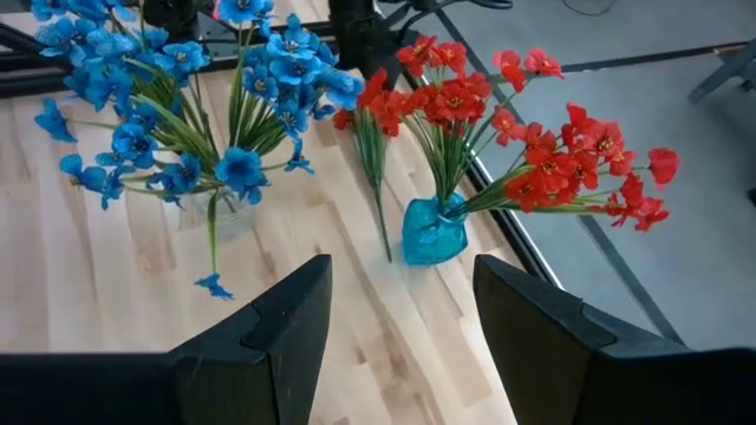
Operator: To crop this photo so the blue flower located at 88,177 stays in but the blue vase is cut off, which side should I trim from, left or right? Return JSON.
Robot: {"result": "right"}
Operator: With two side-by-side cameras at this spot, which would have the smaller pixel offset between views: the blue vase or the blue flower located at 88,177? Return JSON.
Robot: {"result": "the blue vase"}
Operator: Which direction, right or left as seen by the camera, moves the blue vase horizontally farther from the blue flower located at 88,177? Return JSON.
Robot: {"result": "right"}
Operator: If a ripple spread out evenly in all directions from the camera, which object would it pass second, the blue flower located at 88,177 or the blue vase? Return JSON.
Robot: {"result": "the blue vase"}
